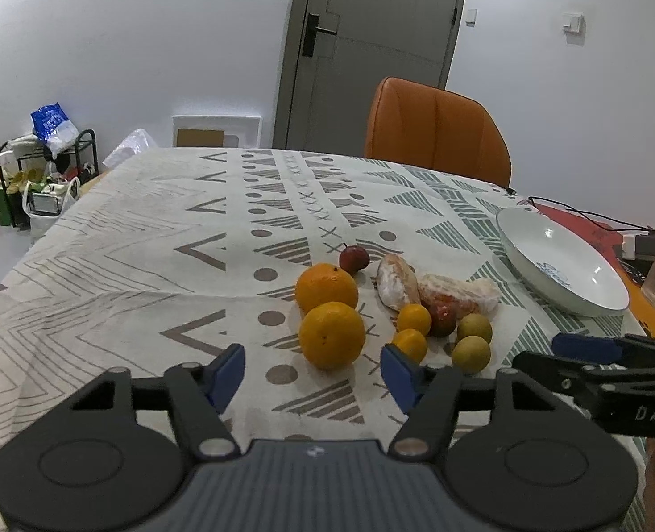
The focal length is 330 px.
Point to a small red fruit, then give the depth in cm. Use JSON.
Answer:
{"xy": [353, 258], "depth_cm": 27.1}

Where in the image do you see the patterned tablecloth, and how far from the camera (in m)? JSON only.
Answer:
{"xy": [139, 258], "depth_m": 0.240}

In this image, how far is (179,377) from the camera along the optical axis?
8.6cm

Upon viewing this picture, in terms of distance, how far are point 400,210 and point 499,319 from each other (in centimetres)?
18.8

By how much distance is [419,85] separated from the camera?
2.582 ft

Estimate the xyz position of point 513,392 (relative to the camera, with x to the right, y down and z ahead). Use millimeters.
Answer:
(55, 37, 81)

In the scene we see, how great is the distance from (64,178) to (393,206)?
5.684 feet

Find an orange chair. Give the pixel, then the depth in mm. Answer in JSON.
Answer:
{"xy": [437, 129], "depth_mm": 826}

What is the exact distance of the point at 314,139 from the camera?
1.683 m

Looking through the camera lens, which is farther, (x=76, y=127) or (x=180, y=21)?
(x=76, y=127)

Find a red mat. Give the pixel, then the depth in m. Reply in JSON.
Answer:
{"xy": [585, 232], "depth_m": 0.569}

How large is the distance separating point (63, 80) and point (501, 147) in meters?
2.052

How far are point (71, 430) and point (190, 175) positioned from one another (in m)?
0.393

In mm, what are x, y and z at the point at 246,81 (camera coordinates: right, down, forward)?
(-397, -924, 1436)

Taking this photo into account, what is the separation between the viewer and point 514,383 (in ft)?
0.269

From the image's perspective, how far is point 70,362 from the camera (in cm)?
15.2

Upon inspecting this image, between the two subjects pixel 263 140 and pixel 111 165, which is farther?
pixel 263 140

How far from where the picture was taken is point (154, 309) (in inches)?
8.02

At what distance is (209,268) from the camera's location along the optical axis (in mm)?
249

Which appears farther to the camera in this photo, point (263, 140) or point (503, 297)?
point (263, 140)

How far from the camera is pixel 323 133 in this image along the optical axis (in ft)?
5.486
